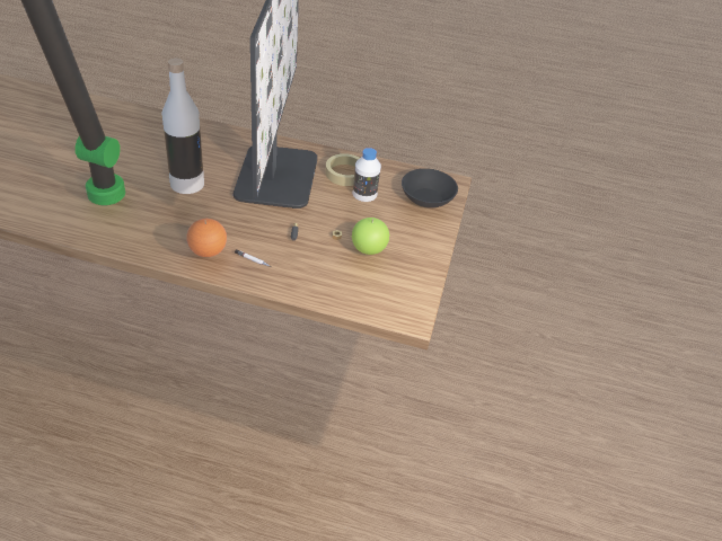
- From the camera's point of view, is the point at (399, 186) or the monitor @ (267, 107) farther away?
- The point at (399, 186).
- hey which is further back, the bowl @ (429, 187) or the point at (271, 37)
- The bowl @ (429, 187).
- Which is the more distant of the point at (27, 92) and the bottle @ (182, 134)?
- The point at (27, 92).
